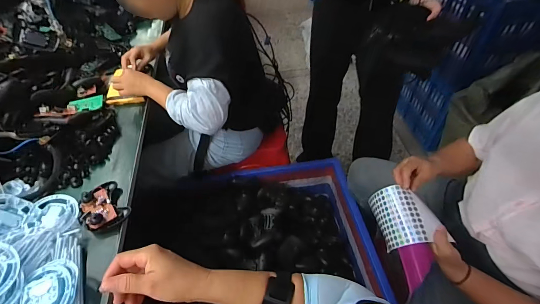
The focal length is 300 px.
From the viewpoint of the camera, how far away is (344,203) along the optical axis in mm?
1133

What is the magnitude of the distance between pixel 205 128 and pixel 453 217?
0.667 metres

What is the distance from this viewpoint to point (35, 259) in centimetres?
59.4

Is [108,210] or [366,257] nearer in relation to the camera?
[108,210]

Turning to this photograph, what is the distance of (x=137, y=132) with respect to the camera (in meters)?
0.882

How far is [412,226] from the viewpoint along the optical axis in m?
0.608

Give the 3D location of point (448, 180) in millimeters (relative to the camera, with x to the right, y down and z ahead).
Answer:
(537, 84, 914)

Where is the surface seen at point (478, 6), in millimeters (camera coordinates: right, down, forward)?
(842, -588, 1228)

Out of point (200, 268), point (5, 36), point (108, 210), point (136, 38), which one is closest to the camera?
point (200, 268)

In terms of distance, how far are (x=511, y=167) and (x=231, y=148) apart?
0.767m

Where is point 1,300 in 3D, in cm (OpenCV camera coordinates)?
(-46.3, 25.6, 52.5)

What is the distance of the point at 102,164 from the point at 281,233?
62.7cm

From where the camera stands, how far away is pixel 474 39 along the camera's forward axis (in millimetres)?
1290

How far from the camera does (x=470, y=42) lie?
1332 mm

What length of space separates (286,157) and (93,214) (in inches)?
28.35

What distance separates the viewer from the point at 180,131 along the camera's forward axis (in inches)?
42.25

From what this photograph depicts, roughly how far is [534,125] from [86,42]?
132.4cm

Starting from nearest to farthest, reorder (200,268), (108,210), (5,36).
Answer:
(200,268)
(108,210)
(5,36)

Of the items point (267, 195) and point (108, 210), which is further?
point (267, 195)

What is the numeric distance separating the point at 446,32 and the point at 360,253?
724 millimetres

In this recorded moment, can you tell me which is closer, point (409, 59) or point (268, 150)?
point (409, 59)

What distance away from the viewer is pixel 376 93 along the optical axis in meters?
1.149

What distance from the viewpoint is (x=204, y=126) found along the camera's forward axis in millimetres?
785
